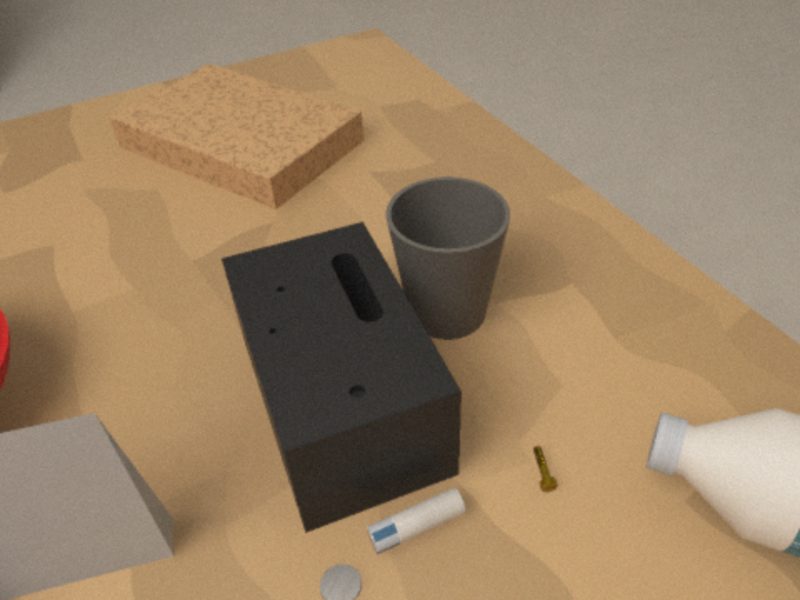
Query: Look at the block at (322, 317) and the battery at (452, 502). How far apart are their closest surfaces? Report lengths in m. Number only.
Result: 0.011
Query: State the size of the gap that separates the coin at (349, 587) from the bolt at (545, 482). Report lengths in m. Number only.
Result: 0.104
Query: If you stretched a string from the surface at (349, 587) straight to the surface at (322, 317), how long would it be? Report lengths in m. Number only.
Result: 0.135
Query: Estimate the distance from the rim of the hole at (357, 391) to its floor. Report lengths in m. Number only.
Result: 0.004
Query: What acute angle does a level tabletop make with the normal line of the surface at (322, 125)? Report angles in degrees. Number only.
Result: 89
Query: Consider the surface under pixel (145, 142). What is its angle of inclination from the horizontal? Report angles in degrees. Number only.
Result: 90
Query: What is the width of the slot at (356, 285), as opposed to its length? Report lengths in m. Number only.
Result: 0.015
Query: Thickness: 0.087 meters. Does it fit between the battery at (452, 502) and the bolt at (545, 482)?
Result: No.
